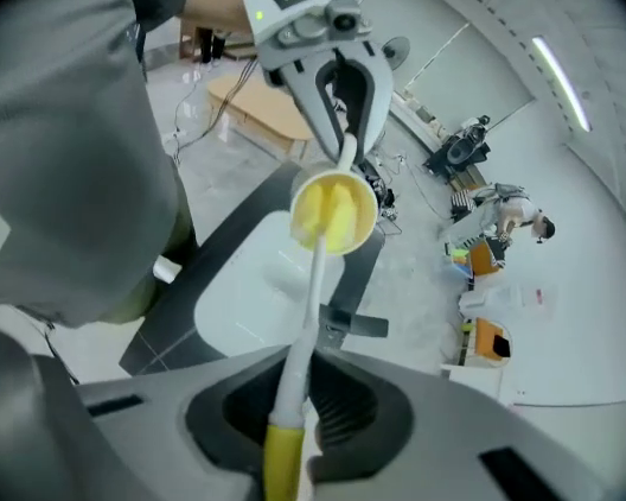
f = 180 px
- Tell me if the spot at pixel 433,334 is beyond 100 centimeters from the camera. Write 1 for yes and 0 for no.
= 1
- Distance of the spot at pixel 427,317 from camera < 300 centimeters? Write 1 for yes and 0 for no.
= 1
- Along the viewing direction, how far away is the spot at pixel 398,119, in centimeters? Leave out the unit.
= 311.5
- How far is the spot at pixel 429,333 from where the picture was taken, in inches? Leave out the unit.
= 66.1
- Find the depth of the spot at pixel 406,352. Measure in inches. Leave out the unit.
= 58.5
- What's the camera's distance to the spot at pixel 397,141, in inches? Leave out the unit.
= 109.6
